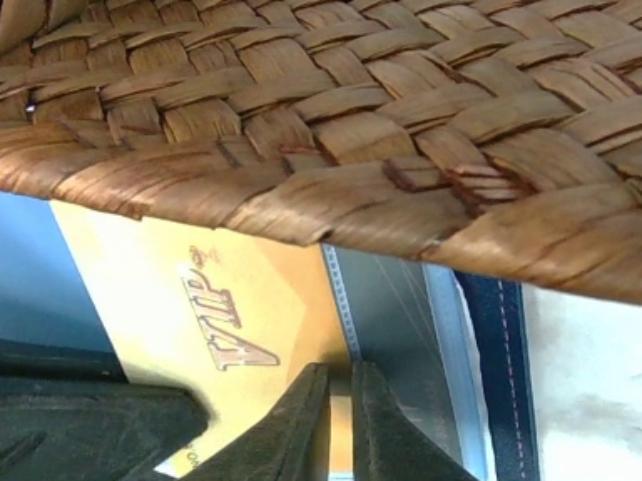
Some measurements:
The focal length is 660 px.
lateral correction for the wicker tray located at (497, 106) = Right
